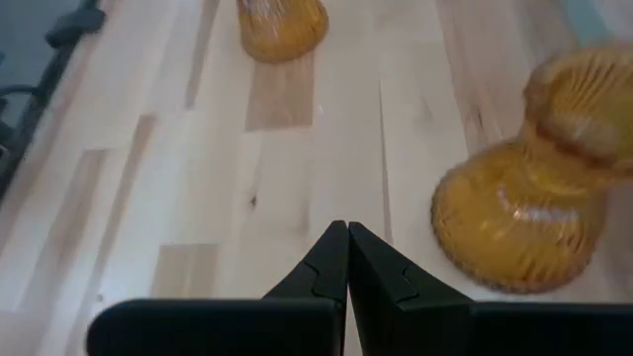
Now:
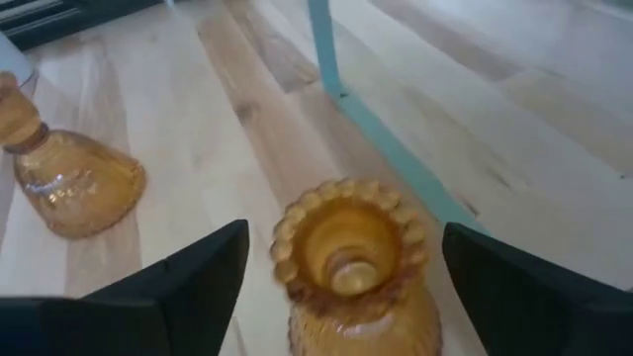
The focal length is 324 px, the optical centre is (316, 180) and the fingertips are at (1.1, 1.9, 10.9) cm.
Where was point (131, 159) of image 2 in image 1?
[319, 3]
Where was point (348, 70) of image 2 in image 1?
out of view
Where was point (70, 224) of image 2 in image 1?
[261, 48]
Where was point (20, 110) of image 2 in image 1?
out of view
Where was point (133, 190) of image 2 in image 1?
[313, 35]
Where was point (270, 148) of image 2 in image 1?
[460, 29]
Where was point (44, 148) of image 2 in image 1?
out of view
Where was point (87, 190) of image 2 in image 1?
[283, 20]
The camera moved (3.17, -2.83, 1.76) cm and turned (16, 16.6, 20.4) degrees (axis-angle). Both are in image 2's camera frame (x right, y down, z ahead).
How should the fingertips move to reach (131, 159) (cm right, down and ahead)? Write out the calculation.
In image 1: (319, 3)
Lens distortion: small
With the camera's turn undone = (319, 3) rotated by (-16, -16.6, -20.4) degrees = (184, 125)
Shift in x = 184 − 131 = 53 px
Pixels from centre = 184 − 316 = -132 px
Depth = (focal length × move right − pixels from centre × move ahead) ÷ shift = (324 × 3.17 − (-132) × 1.76) ÷ 53 = (1027.08 − (-232.32)) ÷ 53 = 1259.4 ÷ 53 = 23.8 cm
Right of the camera ≈ -13.8 cm
Down from the camera ≈ -1.5 cm
Offset = (right, down, depth) − fingertips = (-13.8, -1.5, 23.8) − (1.1, 1.9, 10.9) = (-14.9, -3.4, 12.9) cm
If I closed now, would that point be between the fingertips? no
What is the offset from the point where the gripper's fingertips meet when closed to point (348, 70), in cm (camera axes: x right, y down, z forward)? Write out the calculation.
In image 1: out of view, so can't triangulate
Depth by eye ≈ 26.9 cm
Right of the camera = (x − centre x) × depth ÷ focal length = (348 − 316) × 26.9 ÷ 324 = 2.7 cm
Down from the camera = (y − centre y) × depth ÷ focal length = (70 − 180) × 26.9 ÷ 324 = -9.1 cm
Offset = (right, down, depth) − fingertips = (2.7, -9.1, 26.9) − (1.1, 1.9, 10.9) = (1.6, -11.0, 16.0) cm
If I closed now, would that point be between the fingertips? no
